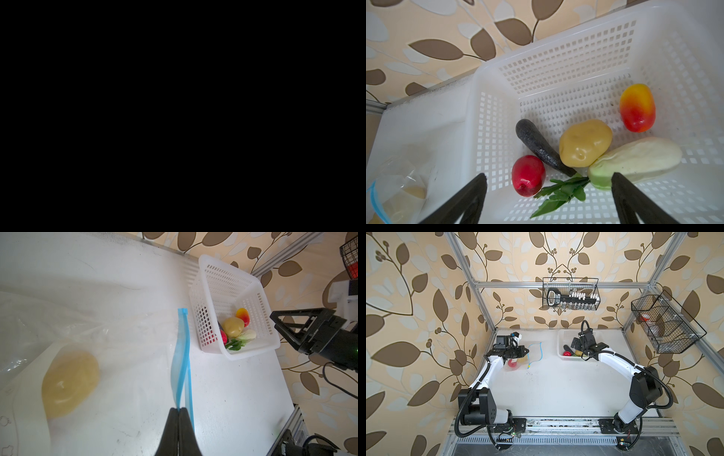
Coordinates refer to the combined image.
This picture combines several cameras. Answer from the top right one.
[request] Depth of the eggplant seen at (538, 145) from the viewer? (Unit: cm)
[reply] about 23 cm
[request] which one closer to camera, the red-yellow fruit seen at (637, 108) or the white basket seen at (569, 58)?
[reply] the red-yellow fruit
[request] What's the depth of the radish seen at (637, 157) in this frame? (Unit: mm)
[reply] about 177 mm
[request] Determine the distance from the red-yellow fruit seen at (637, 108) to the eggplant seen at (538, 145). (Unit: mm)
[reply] about 174 mm
